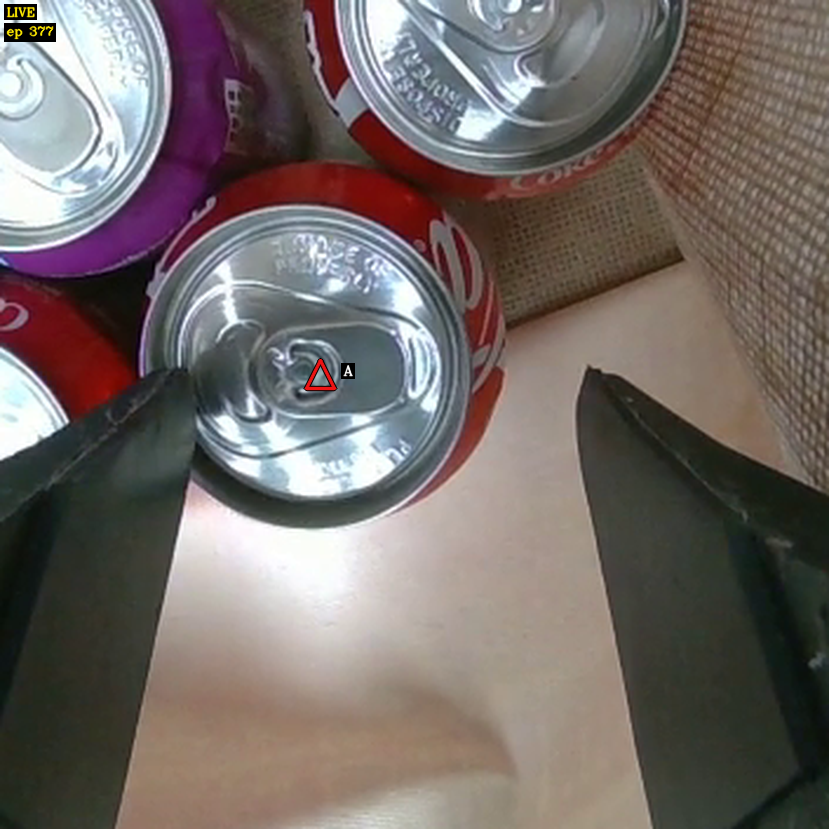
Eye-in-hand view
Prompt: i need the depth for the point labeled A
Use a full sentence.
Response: The estimated depth of the point labeled A from the camera is 14.6 centimeters.

